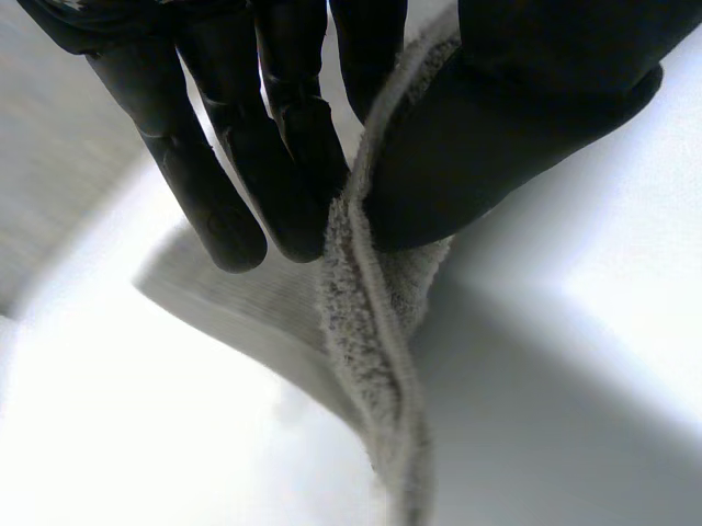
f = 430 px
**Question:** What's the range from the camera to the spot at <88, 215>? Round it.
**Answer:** Estimated at 64 cm.

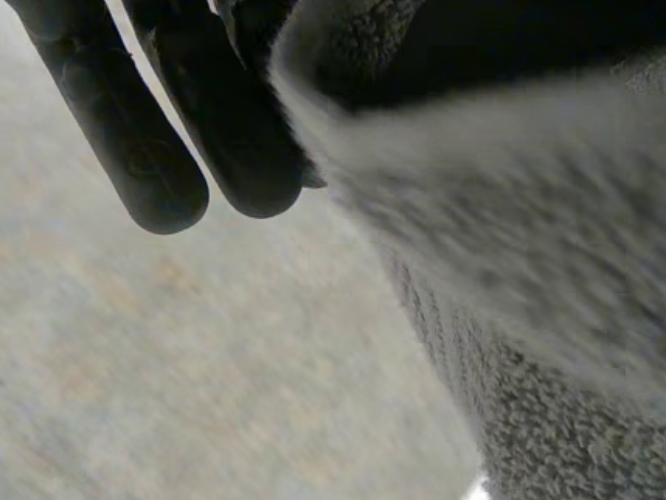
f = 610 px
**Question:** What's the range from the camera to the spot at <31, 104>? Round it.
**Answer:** Estimated at 65 cm.

